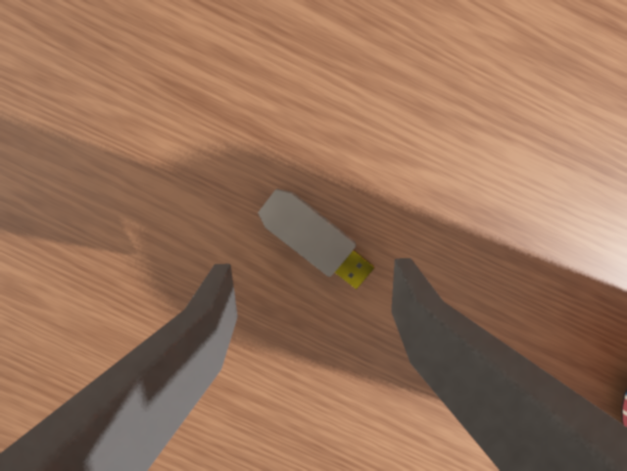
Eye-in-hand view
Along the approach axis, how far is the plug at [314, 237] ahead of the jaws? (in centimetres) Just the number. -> 2.5
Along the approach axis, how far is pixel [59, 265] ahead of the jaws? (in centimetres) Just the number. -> 3.6
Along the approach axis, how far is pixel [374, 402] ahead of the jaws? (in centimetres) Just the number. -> 1.4
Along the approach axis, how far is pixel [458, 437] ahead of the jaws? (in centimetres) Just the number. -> 0.8
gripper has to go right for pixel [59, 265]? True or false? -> False.
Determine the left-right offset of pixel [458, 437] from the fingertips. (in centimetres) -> 6.6 to the right
